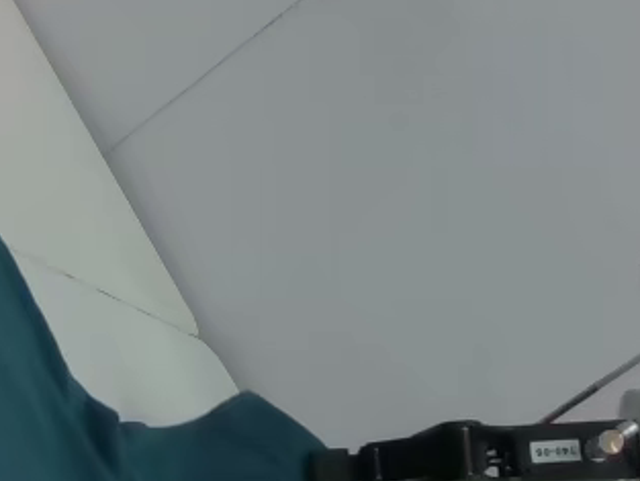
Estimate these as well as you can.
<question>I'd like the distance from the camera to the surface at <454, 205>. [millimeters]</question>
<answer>926</answer>
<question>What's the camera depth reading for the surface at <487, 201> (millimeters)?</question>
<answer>919</answer>
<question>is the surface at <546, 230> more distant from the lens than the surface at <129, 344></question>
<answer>yes</answer>
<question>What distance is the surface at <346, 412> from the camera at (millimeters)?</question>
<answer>918</answer>
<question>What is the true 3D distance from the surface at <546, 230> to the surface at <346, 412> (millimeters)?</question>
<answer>194</answer>
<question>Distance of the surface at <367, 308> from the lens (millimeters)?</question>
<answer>930</answer>
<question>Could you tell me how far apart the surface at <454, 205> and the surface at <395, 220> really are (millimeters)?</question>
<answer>45</answer>
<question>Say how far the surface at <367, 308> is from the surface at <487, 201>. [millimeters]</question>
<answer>116</answer>
